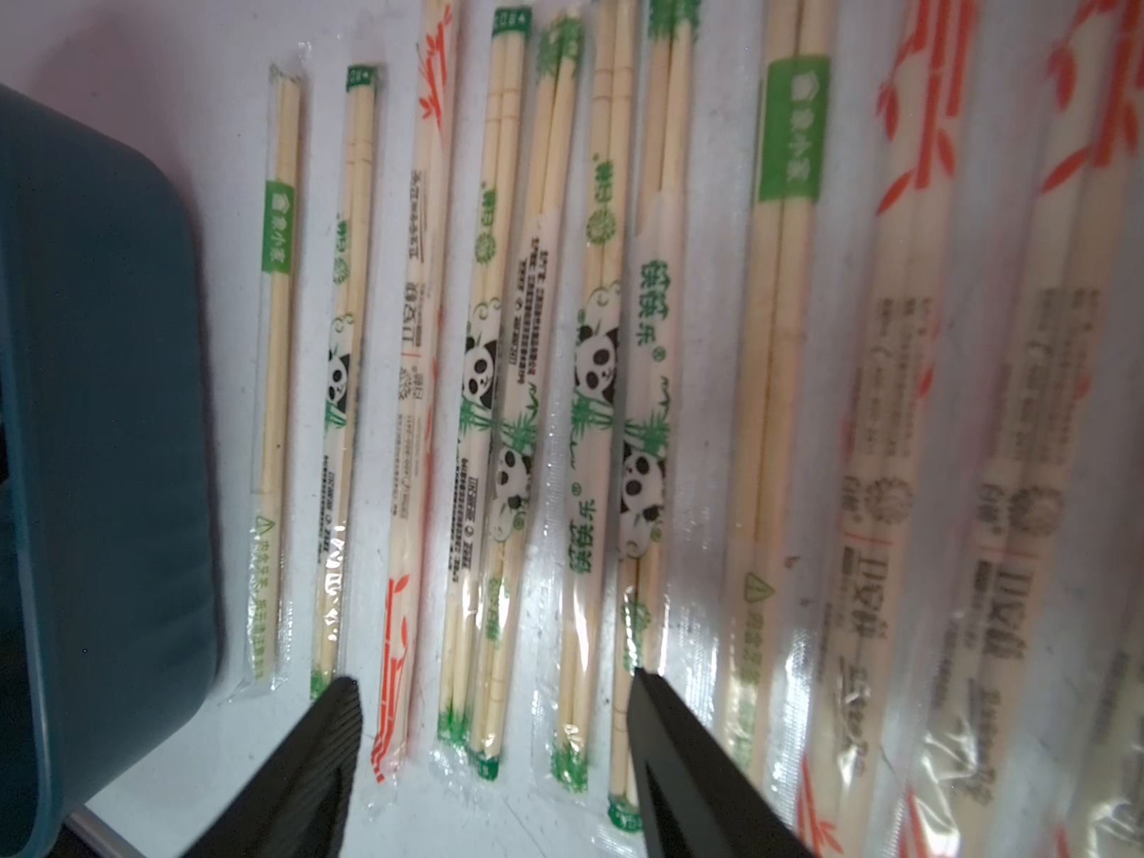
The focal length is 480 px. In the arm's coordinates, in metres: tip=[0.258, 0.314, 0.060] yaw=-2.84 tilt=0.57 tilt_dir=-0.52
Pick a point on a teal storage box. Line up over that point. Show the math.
Teal storage box: pixel (31, 656)
Spot straight below the gripper: (569, 614)
Error right in the picture ≈ -0.133 m
Error up in the picture ≈ -0.011 m
Picture right, in the arm's axes = (cos(yaw), sin(yaw)) = (cos(-2.84), sin(-2.84)) = (-0.955, -0.297)
Picture up, in the arm's axes = (-sin(yaw), cos(yaw)) = (0.297, -0.955)
Move = error right × picture right + error up × picture up = -0.133 × (-0.955, -0.297) + (-0.011) × (0.297, -0.955) = (0.124, 0.050) m
New position = tip + move = (0.258, 0.314) + (0.124, 0.050) = (0.382, 0.364) m
Distance to move = √(0.124² + 0.050²) = 0.134 m
Lined up already (within 0.02 m)? 0.134 ≥ 0.02, so no
